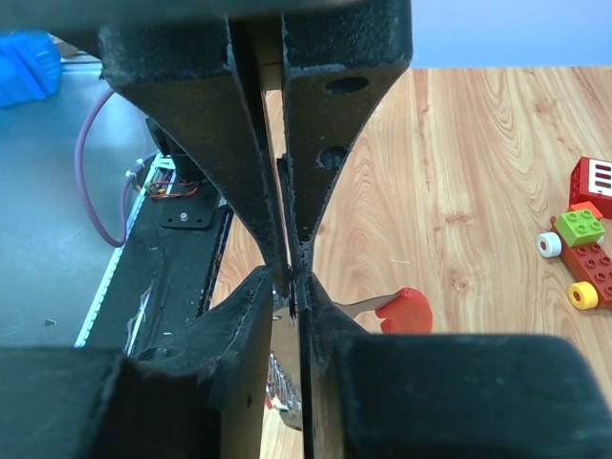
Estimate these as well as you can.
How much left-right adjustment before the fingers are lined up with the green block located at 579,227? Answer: 298 millimetres to the right
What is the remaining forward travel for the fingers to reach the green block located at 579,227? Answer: roughly 192 millimetres
